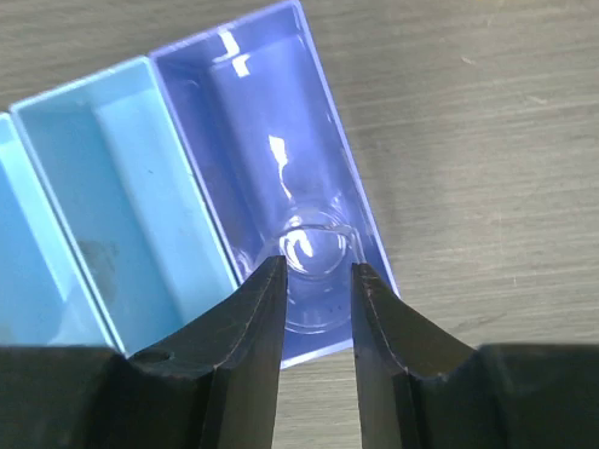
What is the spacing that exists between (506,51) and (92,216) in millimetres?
254

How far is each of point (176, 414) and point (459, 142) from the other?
269 millimetres

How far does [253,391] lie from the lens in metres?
0.09

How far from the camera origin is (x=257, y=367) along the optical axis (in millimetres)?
91

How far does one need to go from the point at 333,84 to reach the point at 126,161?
0.456 ft

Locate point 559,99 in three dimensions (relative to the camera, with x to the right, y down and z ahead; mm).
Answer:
(156, -75, 273)

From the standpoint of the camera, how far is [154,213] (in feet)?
1.02

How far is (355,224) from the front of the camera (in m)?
0.30

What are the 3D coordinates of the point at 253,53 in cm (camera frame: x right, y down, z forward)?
(-2.7, -10.2, 28.2)

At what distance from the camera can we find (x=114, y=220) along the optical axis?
283mm

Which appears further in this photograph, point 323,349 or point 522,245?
point 522,245

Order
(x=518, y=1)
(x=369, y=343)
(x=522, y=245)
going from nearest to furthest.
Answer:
(x=369, y=343)
(x=518, y=1)
(x=522, y=245)

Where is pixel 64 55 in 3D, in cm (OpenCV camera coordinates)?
(-14.5, -10.5, 29.7)

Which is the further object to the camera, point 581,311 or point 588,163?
point 581,311

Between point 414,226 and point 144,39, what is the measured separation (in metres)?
0.20

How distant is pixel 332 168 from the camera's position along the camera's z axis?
29.4 centimetres

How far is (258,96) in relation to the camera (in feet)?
0.95

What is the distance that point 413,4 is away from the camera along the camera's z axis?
270 mm

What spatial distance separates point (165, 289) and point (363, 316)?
23.7 centimetres

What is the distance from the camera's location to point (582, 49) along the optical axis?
26.5 centimetres

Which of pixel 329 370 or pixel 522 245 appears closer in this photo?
pixel 522 245

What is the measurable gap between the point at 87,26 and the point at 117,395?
307mm

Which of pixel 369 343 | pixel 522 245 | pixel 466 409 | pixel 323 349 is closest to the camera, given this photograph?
pixel 466 409
